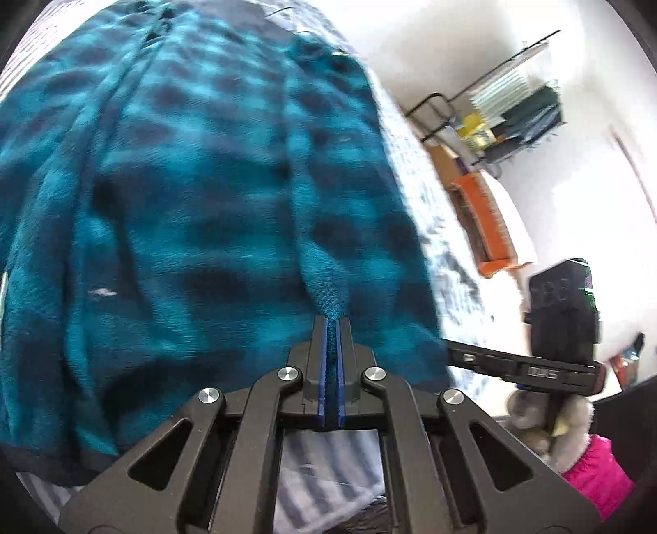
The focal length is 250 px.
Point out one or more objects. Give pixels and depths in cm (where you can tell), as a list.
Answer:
- teal plaid fleece garment (197, 214): 12.3 cm
- dark metal rack (443, 129): 157.5 cm
- orange crate (488, 222): 144.2 cm
- pink sleeve (595, 472)

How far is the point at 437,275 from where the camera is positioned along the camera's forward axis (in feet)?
0.910

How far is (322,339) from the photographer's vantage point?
105 mm

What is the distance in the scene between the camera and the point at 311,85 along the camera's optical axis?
245mm

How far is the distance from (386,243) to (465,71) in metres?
2.392

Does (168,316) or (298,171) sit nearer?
(168,316)

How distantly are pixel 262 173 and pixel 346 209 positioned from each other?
0.066m

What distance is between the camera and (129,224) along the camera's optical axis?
95mm

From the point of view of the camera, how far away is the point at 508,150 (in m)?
1.864

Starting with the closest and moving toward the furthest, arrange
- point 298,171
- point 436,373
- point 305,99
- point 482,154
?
point 436,373
point 298,171
point 305,99
point 482,154

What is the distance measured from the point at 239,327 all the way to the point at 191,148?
4.44 inches

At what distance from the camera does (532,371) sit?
0.112 metres

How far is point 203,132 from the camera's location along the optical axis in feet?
0.464

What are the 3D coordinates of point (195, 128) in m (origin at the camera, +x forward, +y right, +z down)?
(0.139, -0.091, -0.091)

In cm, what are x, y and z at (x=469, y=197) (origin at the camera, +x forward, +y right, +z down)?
(152.7, 97.7, -44.2)

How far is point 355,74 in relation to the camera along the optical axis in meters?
0.300

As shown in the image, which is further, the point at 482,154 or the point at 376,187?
the point at 482,154

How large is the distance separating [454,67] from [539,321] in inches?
90.17
